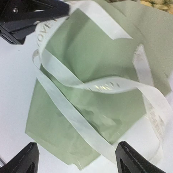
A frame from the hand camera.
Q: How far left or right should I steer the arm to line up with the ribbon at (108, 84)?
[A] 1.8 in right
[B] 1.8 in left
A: A
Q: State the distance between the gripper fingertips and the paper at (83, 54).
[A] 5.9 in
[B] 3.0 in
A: A
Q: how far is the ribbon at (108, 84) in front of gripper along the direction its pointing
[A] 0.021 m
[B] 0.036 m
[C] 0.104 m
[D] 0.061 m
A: C
